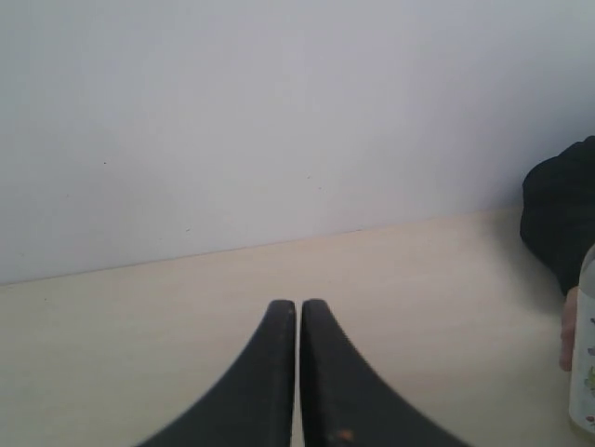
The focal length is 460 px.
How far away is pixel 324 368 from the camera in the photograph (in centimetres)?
8.3

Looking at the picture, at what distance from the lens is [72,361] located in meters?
0.494

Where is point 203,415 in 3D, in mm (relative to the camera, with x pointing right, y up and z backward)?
(-14, -31, -68)

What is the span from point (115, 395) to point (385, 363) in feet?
0.842

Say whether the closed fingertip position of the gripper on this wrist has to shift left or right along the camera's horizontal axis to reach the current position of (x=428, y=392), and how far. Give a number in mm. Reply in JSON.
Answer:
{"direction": "right", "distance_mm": 112}

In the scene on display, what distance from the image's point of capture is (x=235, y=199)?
67.9cm

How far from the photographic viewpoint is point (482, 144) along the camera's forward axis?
27.05 inches

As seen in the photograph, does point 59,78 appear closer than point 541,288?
No

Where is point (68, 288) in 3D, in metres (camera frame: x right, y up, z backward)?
(-0.318, -0.116, -0.647)

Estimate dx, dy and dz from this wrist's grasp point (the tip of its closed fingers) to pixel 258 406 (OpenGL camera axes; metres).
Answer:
(-0.007, 0.003, 0.050)

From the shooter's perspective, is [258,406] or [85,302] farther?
[85,302]

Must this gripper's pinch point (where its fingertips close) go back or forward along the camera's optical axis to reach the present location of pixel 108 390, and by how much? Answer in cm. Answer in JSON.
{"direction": "forward", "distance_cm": 32.4}

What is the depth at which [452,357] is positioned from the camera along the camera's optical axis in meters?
0.434

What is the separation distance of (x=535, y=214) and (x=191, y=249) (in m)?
0.477

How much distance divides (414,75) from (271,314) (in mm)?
590

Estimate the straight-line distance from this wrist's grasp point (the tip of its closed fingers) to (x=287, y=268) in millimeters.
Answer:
509

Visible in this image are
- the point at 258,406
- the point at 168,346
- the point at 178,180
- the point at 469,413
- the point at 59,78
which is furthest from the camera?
the point at 178,180

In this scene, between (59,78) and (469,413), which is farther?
(59,78)

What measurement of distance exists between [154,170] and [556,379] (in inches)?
20.85

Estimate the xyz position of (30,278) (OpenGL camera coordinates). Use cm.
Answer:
(-39.8, -11.1, -69.4)

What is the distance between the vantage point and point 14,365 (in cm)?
49.8

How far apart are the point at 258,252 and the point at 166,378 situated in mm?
261

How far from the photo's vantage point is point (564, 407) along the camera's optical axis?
366 millimetres

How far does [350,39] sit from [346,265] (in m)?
0.299

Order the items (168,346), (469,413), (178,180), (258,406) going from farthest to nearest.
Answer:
(178,180) > (168,346) > (469,413) > (258,406)

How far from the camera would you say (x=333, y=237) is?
0.699 m

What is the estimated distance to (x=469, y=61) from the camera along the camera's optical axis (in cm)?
63.4
